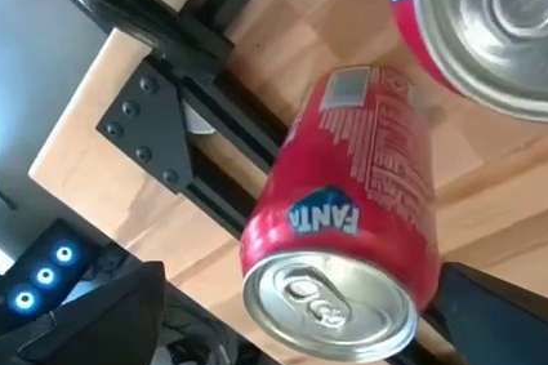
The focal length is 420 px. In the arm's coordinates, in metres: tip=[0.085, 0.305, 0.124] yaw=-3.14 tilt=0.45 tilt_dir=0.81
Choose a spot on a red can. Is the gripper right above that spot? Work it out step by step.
Red can: pixel (347, 216)
Where the gripper would land: (310, 264)
Gap right in the image ≈ 0.007 m
Gap up in the image ≈ 0.011 m
Image right, in the arm's axes = (cos(yaw), sin(yaw)) = (cos(-3.14), sin(-3.14)) = (-1.000, -0.002)
Image up, in the arm's axes = (-sin(yaw), cos(yaw)) = (0.002, -1.000)
Move = gap right × image right + gap up × image up = 0.007 × (-1.000, -0.002) + 0.011 × (0.002, -1.000) = (-0.007, -0.011) m
New position = tip + move = (0.085, 0.305) + (-0.007, -0.011) = (0.078, 0.294) m
Distance to move = √((-0.007)² + (-0.011)²) = 0.013 m
Lined up (within 0.02 m)? 0.013 < 0.02, so yes
